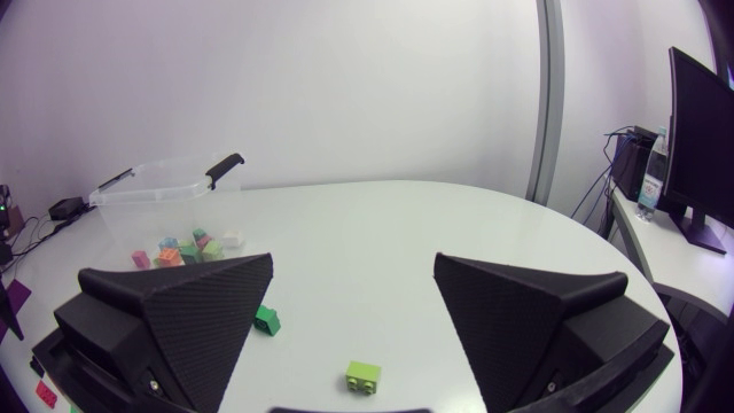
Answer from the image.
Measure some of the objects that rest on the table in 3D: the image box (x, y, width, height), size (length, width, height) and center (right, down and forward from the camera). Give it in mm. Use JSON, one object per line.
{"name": "lime green toy brick", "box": [345, 361, 36, 34], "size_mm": [31, 24, 32], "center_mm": [-2, 177, 222]}

